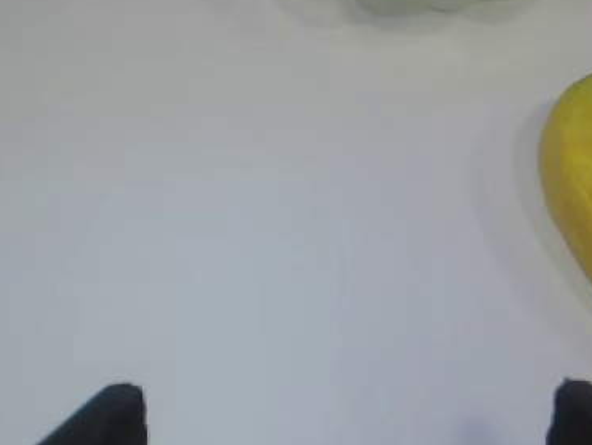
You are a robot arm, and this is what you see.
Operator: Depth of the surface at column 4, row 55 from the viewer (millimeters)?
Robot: 518 mm.
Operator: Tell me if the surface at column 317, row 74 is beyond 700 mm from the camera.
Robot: No.
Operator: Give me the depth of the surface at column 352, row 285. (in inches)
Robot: 15.4 in.
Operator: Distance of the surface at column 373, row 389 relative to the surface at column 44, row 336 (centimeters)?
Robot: 16.2 cm.
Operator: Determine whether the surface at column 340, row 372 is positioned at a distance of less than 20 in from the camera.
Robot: Yes.
